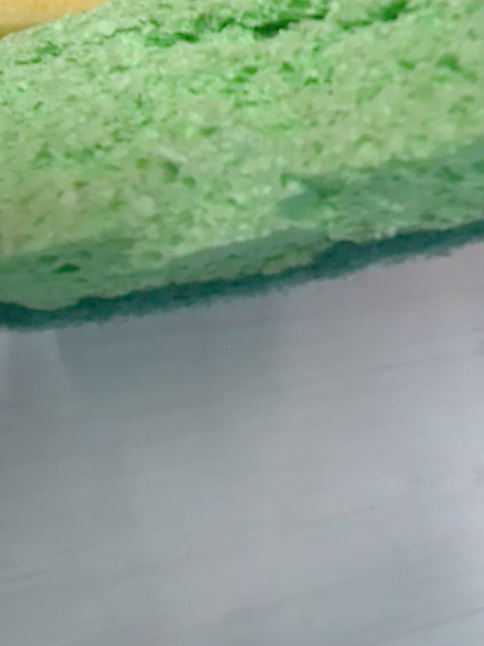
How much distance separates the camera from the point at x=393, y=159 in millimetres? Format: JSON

{"result_mm": 71}

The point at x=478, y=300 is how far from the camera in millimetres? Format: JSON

{"result_mm": 156}

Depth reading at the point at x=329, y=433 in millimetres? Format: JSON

{"result_mm": 141}

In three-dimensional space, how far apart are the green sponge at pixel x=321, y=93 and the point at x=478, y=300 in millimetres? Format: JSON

{"result_mm": 93}

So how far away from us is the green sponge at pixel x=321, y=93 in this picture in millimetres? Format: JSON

{"result_mm": 81}

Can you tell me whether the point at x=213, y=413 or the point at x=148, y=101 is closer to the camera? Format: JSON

{"result": "point at x=148, y=101"}

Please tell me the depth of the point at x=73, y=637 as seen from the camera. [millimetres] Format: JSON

{"result_mm": 122}

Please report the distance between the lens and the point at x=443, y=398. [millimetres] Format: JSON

{"result_mm": 148}

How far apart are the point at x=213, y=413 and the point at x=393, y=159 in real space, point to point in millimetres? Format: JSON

{"result_mm": 80}

